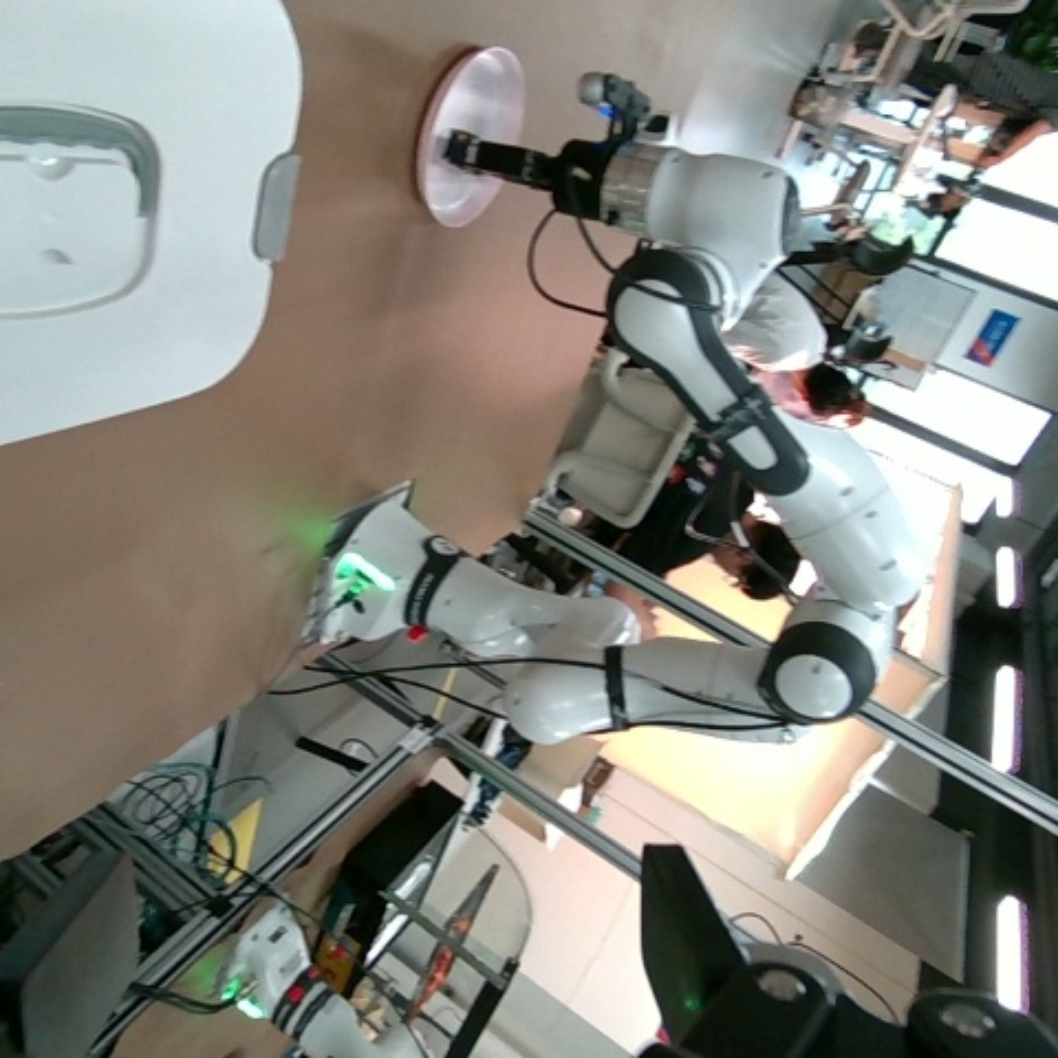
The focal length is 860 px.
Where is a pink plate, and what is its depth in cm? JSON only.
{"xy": [486, 89], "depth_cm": 88.9}
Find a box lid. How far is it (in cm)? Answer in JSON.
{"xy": [23, 219], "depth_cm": 38.8}
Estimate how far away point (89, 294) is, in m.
0.439
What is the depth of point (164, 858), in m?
1.469
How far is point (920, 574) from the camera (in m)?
0.765
